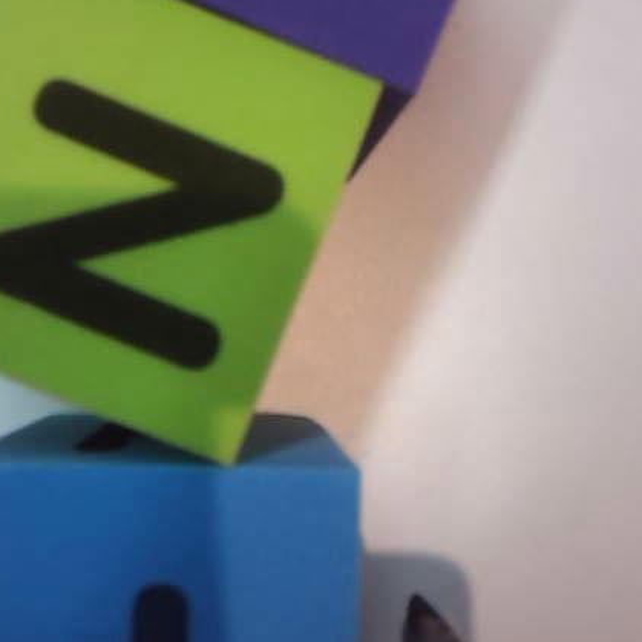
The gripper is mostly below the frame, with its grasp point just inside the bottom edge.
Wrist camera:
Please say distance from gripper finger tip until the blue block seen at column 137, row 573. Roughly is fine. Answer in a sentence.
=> Right now, the blue block seen at column 137, row 573 is 2 cm from the gripper tips.
